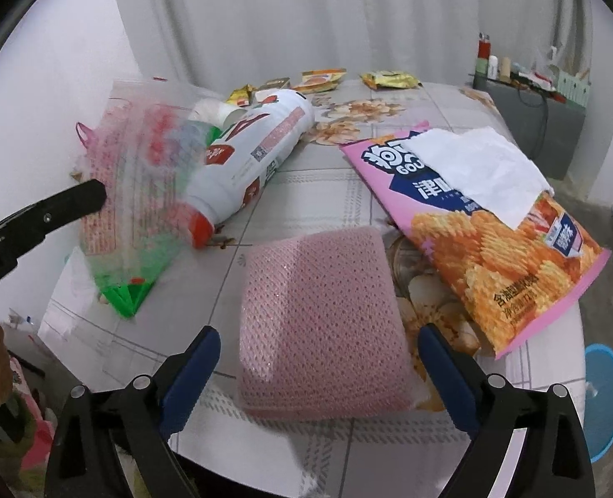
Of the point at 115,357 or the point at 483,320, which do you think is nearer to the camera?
the point at 483,320

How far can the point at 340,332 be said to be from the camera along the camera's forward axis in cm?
10.3

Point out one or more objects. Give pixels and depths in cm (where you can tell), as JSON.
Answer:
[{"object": "pink crisp bag", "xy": [516, 253], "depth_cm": 11.6}, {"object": "blue basket", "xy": [605, 397]}, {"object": "clear plastic wrapper", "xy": [134, 173]}, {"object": "white drink bottle", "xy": [250, 162], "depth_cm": 19.7}, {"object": "desk", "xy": [325, 187], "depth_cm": 21.5}, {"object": "green crisp bag", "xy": [126, 295], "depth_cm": 17.5}]

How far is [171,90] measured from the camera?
0.388ft

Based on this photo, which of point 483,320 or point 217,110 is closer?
point 483,320

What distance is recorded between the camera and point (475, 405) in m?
0.055

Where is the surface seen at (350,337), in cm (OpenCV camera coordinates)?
(1.8, 3.6, 10.1)

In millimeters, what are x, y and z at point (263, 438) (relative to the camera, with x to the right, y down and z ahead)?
(-23, 95, 104)

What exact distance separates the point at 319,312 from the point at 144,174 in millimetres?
124

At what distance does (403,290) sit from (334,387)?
7.4cm

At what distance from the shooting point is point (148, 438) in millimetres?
44

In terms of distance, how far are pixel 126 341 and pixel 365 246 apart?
19.1 cm

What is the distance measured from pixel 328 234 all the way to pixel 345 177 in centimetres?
9.8

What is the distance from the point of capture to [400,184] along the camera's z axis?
174mm

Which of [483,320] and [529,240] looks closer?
[483,320]

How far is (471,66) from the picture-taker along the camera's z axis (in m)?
0.651

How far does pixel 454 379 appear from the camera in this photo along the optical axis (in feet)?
0.226

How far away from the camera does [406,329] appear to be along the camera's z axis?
126 mm
